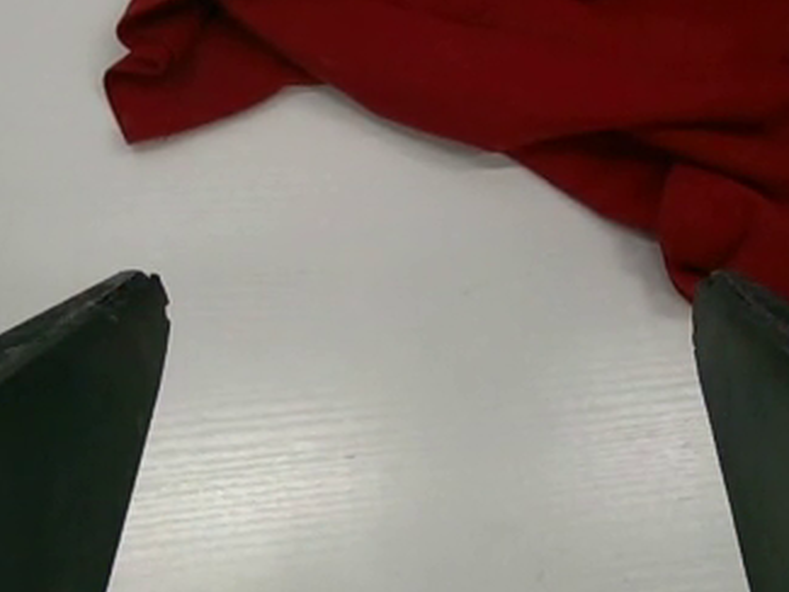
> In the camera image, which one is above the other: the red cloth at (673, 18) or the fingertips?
The red cloth at (673, 18).
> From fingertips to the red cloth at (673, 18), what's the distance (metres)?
0.31 meters.
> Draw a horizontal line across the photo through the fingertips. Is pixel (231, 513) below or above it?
Below.
